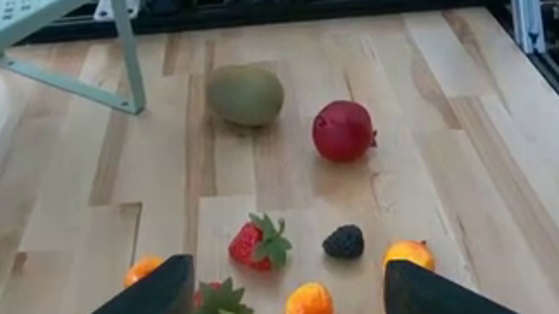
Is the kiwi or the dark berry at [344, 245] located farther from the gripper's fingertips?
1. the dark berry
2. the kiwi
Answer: 2
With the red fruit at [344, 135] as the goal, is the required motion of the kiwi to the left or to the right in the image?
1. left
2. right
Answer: 2
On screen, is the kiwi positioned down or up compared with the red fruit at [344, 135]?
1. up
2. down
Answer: 1
